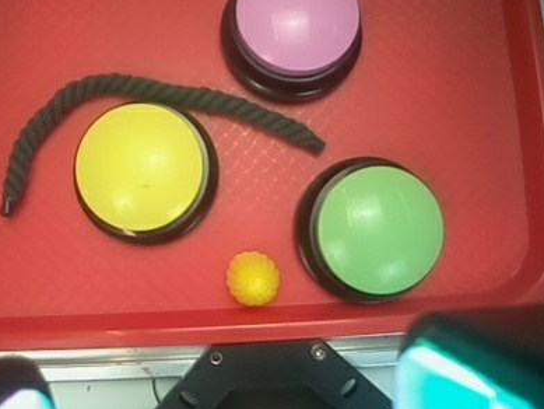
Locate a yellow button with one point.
144,168
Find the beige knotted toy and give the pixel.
Can't see any beige knotted toy
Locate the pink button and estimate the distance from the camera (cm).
298,20, 26.7 centimeters
